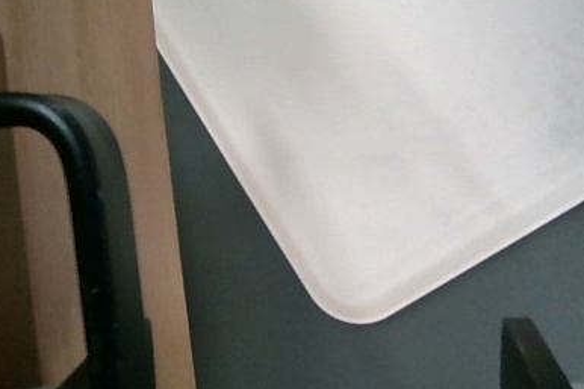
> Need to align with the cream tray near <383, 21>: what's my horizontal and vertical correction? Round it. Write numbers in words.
right two centimetres; up nine centimetres
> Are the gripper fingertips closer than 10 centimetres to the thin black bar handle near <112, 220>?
yep
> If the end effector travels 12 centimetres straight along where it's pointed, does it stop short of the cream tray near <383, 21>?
yep
